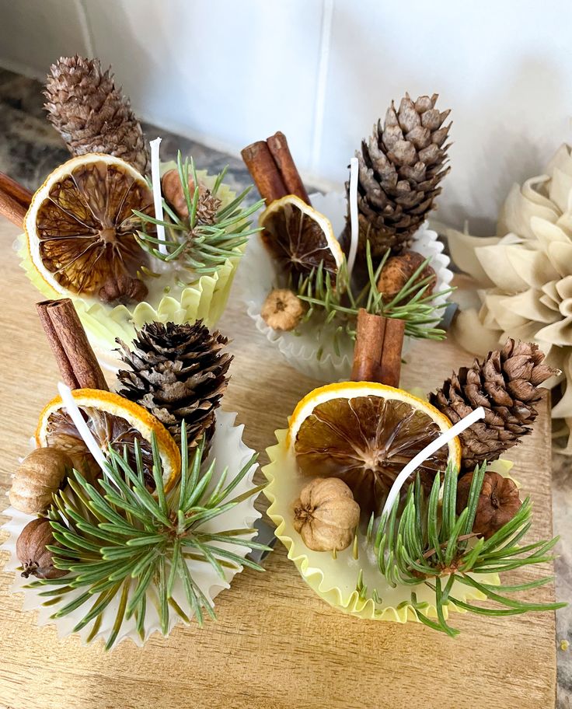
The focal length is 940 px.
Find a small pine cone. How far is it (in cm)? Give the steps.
Pixel: (400, 175)
Opposite edges: (374, 257), (425, 96)
Apparent span = sqrt((425 - 374)**2 + (257 - 96)**2) = 169 px
Actual span ~ 5.3 cm
Depth = focal length * actual span / apparent span = 940 * 5.3 / 169 = 29.5 cm
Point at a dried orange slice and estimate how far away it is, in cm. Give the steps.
Pixel: (367, 438)
Opposite edges: (289, 428), (460, 447)
Apparent span = sqrt((460 - 289)**2 + (447 - 428)**2) = 172 px
Actual span ~ 4.8 cm
Depth = focal length * actual span / apparent span = 940 * 4.8 / 172 = 26.2 cm
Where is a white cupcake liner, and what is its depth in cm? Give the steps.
Pixel: (311, 337)
Opposite edges: (259, 330), (440, 242)
Apparent span = sqrt((440 - 259)**2 + (330 - 242)**2) = 201 px
Actual span ~ 6.8 cm
Depth = focal length * actual span / apparent span = 940 * 6.8 / 201 = 31.8 cm
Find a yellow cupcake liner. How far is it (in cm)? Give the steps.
Pixel: (346, 564)
Opposite edges: (264, 492), (446, 616)
Apparent span = sqrt((446 - 264)**2 + (616 - 492)**2) = 220 px
Actual span ~ 6.0 cm
Depth = focal length * actual span / apparent span = 940 * 6.0 / 220 = 25.6 cm
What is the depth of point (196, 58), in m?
0.36
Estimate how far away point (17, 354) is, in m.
0.33
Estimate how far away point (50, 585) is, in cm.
23.8
